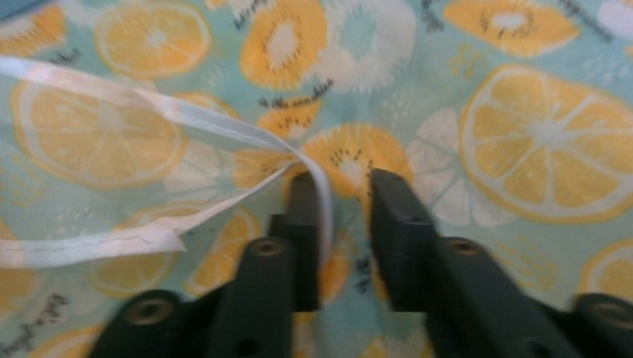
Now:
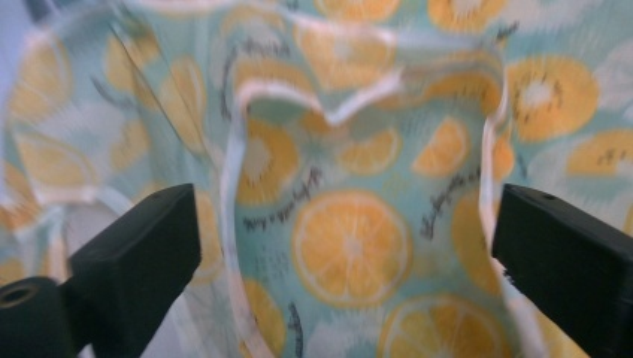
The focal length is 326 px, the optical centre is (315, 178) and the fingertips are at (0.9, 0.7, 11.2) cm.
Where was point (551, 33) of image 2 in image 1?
[365, 94]
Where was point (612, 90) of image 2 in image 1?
[426, 175]
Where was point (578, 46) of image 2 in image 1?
[391, 114]
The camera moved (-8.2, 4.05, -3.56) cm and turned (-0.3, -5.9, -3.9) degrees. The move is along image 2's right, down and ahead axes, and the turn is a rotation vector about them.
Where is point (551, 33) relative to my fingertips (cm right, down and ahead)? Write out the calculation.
Match in image 1: (365, 94)
Lens distortion: small
Without the rotation = (365, 94) rotated by (0.3, 5.9, 3.9) degrees = (406, 95)
Disparity in x = 406 - 551 = -145 px
Pixels from centre = 406 - 315 = 91 px
Depth = (focal length * move right - pixels from centre * move ahead) / disparity = (326 * (-8.2) - 91 * (-3.56)) / (-145) = (-2673.2 - (-323.96)) / (-145) = -2349.24 / (-145) = 16.2 cm
Right of the camera ≈ 11.9 cm
Down from the camera ≈ -7.3 cm
Offset = (right, down, depth) - fingertips = (11.9, -7.3, 16.2) - (0.9, 0.7, 11.2) = (11.0, -8.0, 5.0) cm
Is that point where the fingertips would close? no
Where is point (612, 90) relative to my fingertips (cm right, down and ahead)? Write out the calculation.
Match in image 1: (426, 175)
Lens distortion: small
Without the rotation = (426, 175) rotated by (0.3, 5.9, 3.9) degrees = (465, 182)
Disparity in x = 465 - 612 = -147 px
Pixels from centre = 465 - 315 = 150 px
Depth = (focal length * move right - pixels from centre * move ahead) / disparity = (326 * (-8.2) - 150 * (-3.56)) / (-147) = (-2673.2 - (-534)) / (-147) = -2139.2 / (-147) = 14.6 cm
Right of the camera = (x - centre x) * depth / focal length = (612 - 315) * 14.6 / 326 = 13.3 cm
Down from the camera = (y - centre y) * depth / focal length = (90 - 178) * 14.6 / 326 = -3.9 cm
Offset = (right, down, depth) - fingertips = (13.3, -3.9, 14.6) - (0.9, 0.7, 11.2) = (12.4, -4.6, 3.4) cm
Is that point where the fingertips would close? no
